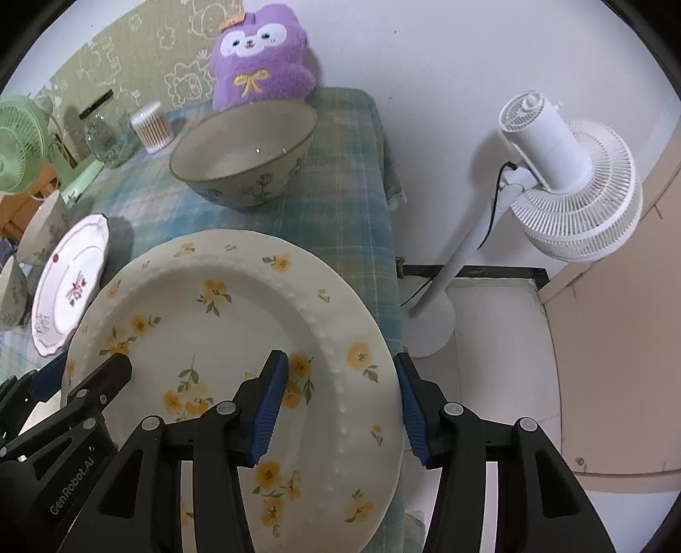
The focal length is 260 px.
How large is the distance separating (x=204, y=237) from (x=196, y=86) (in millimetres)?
415

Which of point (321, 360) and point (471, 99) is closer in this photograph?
point (321, 360)

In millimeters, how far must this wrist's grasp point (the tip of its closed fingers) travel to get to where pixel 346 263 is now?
87

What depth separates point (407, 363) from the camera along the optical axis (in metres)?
0.10

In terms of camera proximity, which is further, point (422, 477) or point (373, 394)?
point (422, 477)

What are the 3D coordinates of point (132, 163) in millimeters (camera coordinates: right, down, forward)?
(-340, -210, 293)

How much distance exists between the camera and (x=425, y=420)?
7.1 centimetres

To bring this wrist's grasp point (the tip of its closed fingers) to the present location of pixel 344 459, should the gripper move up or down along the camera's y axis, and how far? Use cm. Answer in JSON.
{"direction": "down", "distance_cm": 2.7}

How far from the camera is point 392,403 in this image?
9.3 centimetres

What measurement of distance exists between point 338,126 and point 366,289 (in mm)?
226

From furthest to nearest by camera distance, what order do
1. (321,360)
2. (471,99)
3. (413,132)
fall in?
(413,132), (471,99), (321,360)

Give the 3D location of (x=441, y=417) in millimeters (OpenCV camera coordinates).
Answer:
(32, 39, 71)

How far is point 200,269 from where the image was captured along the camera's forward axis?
0.13m

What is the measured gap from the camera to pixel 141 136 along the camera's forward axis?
10.42 inches

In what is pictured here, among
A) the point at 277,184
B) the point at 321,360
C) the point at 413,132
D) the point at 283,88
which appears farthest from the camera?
the point at 413,132

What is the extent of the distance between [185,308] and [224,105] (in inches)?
10.65

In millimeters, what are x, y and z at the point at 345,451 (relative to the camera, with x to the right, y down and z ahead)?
(3, 61, 86)

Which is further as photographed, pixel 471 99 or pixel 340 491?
pixel 471 99

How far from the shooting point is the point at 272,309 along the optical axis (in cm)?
12.8

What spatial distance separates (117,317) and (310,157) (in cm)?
23.2

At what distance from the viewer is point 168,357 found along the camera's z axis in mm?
130

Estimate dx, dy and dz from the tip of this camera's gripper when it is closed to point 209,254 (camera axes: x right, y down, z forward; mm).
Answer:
(-74, -57, 5)

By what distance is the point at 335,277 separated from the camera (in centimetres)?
12.4

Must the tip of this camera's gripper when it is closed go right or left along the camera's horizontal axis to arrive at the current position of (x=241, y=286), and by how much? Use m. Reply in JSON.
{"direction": "left", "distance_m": 0.053}

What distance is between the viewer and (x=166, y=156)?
28.4cm

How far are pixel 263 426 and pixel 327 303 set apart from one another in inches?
2.40

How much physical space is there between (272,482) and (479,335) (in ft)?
3.23
